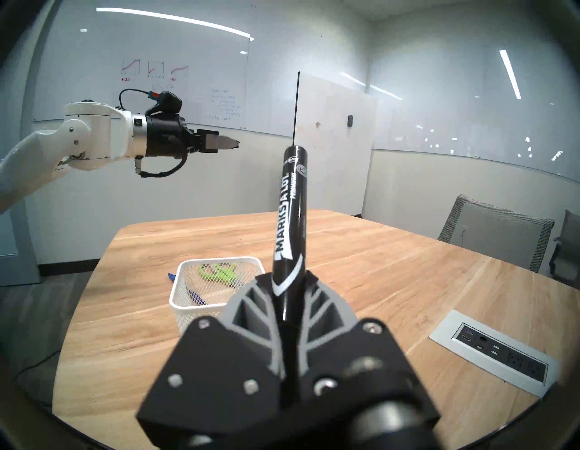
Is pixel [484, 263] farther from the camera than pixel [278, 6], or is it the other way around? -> Pixel [278, 6] is the more distant one.
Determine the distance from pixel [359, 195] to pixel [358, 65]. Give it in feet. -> Somewhere around 5.6 feet.
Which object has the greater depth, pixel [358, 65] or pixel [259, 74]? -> Looks like pixel [358, 65].
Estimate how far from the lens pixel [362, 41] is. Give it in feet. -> Close to 8.4 feet.
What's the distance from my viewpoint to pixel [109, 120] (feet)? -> Close to 1.0 feet.
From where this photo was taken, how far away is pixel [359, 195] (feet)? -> Pixel [359, 195] sits about 9.4 feet away.
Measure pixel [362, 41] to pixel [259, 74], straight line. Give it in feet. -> Somewhere around 5.5 feet.
